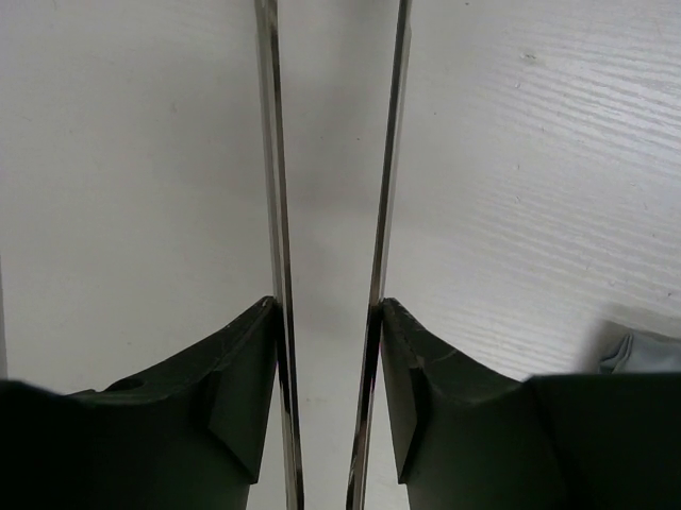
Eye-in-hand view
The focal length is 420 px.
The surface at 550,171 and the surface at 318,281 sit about 113 millimetres from each other.
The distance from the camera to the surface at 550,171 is 168 millimetres.
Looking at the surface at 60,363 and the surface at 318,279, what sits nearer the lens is the surface at 318,279.
